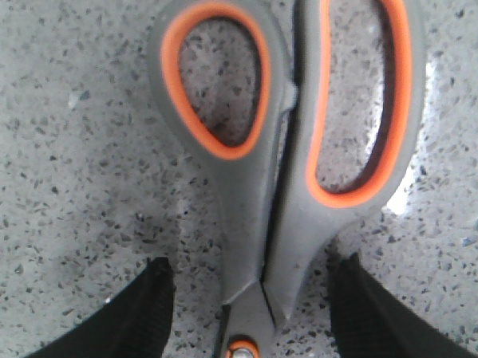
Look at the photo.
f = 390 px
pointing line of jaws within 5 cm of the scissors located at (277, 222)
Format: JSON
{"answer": true}

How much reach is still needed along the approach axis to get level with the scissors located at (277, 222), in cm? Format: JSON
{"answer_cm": 0.7}

